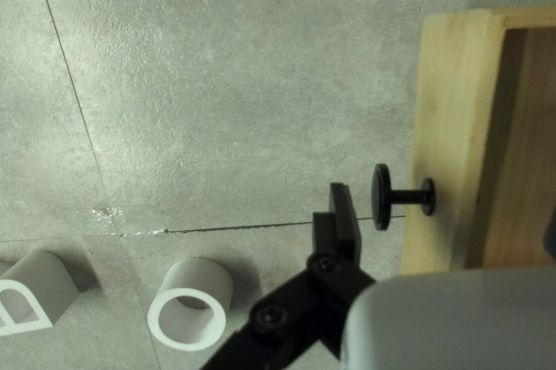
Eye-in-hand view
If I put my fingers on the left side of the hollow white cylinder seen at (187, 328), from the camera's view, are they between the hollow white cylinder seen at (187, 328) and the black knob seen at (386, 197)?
no
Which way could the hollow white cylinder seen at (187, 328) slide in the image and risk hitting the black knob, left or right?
right
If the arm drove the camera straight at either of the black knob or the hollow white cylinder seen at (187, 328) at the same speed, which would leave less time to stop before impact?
the black knob
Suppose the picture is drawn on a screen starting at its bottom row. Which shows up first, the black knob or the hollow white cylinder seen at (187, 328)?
the hollow white cylinder
